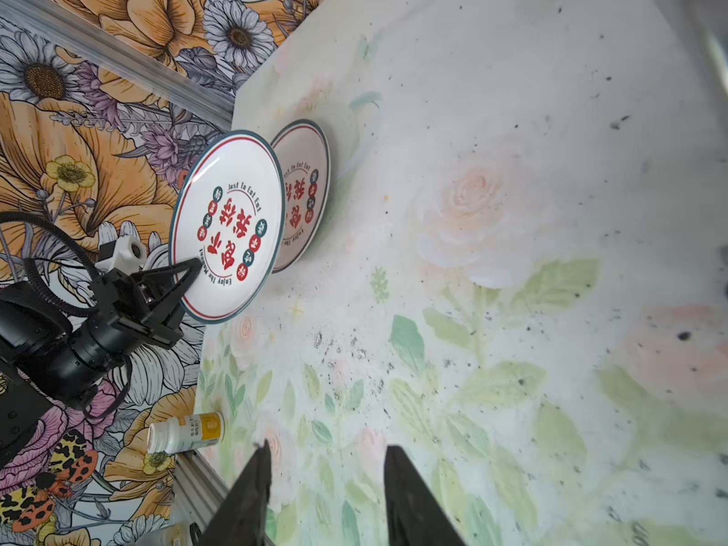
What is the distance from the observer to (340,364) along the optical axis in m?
0.33

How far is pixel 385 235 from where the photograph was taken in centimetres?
31.6

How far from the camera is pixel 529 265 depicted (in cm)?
22.7

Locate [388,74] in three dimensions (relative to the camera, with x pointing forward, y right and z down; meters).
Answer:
(0.350, 0.024, -0.201)

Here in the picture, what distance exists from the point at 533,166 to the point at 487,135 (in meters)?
0.05

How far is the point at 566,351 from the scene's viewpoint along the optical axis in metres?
0.20

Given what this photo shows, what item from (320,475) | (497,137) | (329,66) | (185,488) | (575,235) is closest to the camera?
(575,235)

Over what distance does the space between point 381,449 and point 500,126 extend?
0.27 m

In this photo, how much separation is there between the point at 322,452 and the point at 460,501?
15.4 centimetres

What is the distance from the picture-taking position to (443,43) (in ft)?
1.01

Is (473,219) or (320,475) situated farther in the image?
(320,475)

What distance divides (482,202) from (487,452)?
17.3 centimetres

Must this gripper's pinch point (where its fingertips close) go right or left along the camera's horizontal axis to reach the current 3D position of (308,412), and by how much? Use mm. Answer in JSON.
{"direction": "left", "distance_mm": 54}

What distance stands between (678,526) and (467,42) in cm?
33.6

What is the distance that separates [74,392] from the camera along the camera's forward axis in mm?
292

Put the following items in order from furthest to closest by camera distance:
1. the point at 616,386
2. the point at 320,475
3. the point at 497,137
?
the point at 320,475 > the point at 497,137 > the point at 616,386

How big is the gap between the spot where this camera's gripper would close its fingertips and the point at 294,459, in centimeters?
31.4

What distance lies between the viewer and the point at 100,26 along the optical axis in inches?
19.99

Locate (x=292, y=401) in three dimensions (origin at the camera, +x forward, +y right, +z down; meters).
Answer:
(0.371, -0.092, 0.153)

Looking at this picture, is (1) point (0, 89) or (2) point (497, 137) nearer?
(2) point (497, 137)

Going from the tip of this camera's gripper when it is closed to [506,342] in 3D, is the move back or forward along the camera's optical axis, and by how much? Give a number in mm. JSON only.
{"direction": "forward", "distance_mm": 137}

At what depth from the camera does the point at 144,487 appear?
549 millimetres

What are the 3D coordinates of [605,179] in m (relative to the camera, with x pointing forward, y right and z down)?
(0.209, 0.144, -0.052)

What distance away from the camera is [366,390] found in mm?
299

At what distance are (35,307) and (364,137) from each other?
39.5 centimetres

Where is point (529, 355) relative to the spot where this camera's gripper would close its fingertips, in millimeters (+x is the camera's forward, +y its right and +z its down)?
(127, 121, -3)
